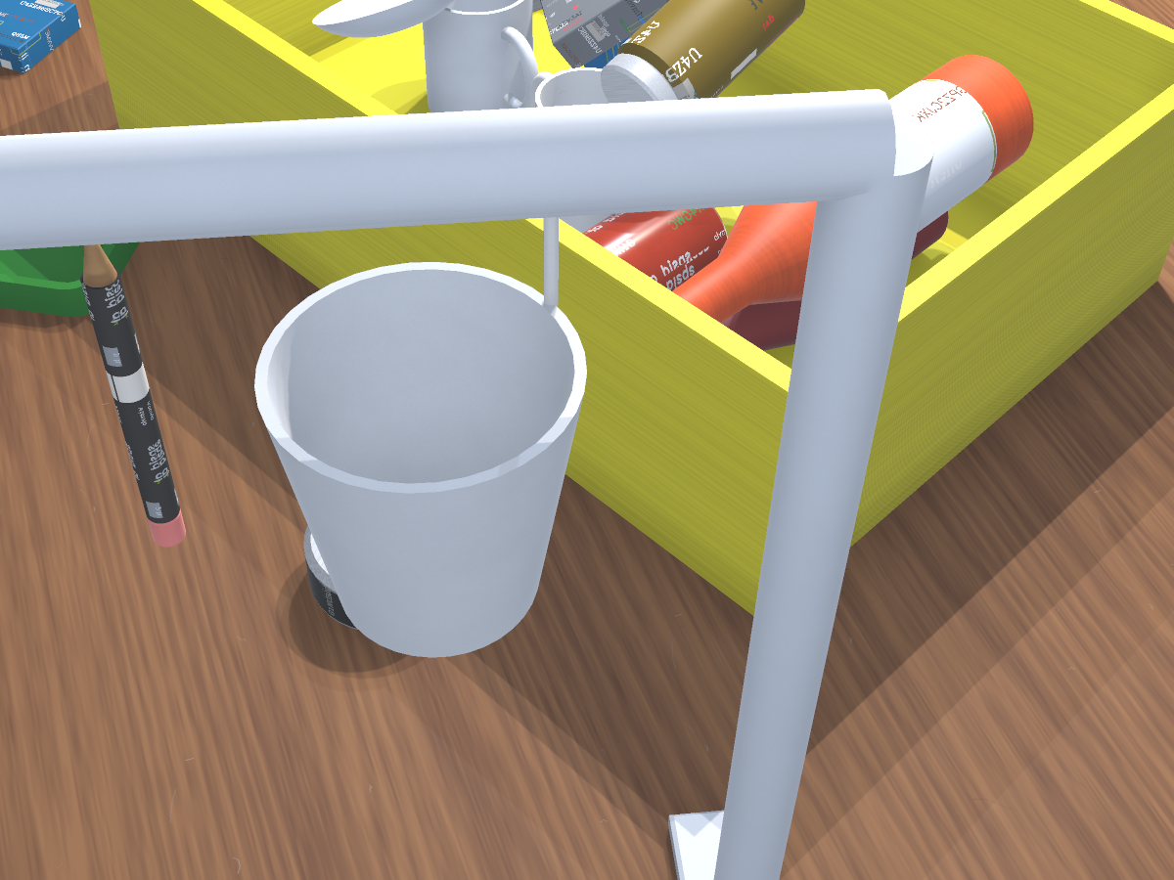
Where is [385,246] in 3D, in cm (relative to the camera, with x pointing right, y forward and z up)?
(-11.8, 94.2, 11.4)

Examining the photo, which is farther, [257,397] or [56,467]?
[56,467]

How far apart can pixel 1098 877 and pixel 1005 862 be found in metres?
0.04

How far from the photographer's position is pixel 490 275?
41.7cm

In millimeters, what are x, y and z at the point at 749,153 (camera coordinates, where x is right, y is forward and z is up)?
(38, 371, 66)

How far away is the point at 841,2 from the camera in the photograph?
111.0cm

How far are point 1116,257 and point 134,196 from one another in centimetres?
74.1

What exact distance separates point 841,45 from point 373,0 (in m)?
0.33

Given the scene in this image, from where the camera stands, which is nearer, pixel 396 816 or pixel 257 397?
pixel 257 397

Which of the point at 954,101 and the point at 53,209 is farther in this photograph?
the point at 954,101

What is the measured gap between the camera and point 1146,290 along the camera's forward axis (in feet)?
3.44

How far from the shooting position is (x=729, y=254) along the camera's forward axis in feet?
2.91

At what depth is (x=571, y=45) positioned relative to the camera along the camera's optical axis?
108.0 centimetres

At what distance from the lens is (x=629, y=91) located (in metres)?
0.97

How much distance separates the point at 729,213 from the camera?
1091 mm

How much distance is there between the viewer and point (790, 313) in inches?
37.76

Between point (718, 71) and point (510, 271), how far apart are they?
215 millimetres
